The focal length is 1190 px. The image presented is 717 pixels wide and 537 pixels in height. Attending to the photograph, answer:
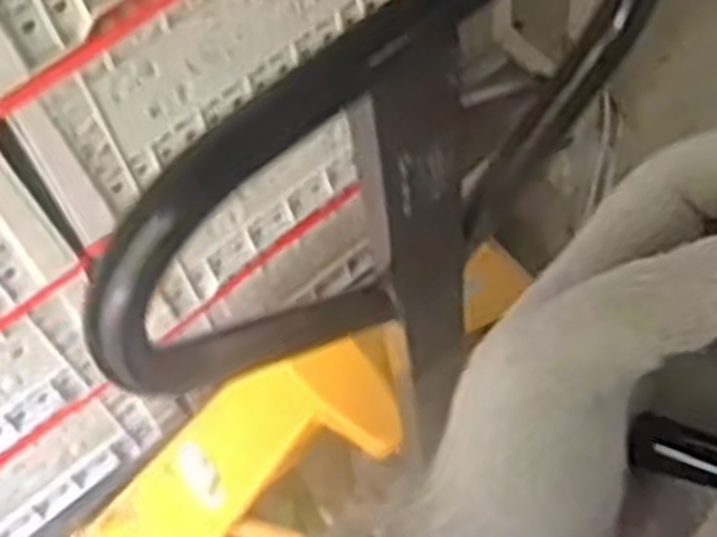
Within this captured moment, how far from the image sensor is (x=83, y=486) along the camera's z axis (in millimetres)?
1486

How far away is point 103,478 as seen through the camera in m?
1.502

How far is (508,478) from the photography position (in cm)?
31.0

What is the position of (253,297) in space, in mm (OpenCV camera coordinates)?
(-121, 34, 1416)

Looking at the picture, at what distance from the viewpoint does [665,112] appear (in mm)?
1779

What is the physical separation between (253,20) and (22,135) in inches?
9.00

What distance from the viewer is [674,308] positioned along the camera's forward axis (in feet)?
0.975

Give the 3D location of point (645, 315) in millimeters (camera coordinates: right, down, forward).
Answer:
(73, 12, 298)

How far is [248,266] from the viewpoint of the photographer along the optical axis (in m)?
1.365

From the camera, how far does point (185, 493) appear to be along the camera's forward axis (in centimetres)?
141.1

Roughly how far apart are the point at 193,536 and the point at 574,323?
3.918 ft

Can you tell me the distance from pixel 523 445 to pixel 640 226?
0.077 m

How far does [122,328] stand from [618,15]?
31.5cm

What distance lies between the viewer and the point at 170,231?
0.536 metres

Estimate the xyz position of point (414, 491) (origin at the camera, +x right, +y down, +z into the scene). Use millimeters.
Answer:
(16, 64, 342)

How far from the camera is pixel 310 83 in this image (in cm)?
52.5
